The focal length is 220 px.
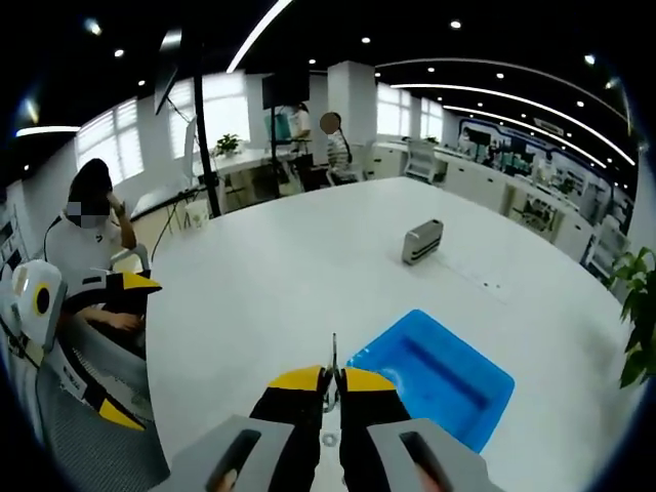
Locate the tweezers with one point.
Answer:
(333, 354)

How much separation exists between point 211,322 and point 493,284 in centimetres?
52.6

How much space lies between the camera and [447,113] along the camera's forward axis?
4917 mm

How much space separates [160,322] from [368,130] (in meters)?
4.66

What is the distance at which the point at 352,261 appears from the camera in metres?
0.42

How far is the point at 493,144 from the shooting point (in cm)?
353.0

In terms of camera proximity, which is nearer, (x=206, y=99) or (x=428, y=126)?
(x=206, y=99)

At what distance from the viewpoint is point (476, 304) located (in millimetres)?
314

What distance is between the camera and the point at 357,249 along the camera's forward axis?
1.501ft

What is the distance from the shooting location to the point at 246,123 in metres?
3.55

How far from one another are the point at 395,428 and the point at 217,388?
0.803ft

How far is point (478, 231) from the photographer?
54.8 centimetres

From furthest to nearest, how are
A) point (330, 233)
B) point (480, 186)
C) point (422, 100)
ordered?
point (422, 100) > point (480, 186) > point (330, 233)

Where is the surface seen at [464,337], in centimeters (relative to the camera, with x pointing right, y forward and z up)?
(19.9, 26.3, -11.2)

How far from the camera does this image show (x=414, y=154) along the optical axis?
2.53 m

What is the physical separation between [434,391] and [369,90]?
468.8 centimetres

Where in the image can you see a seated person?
[88,246]

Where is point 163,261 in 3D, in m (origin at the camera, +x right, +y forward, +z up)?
(-0.416, 0.426, 0.001)

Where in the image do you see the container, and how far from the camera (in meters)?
(435, 379), 0.214 meters

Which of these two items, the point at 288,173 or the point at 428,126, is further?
the point at 428,126
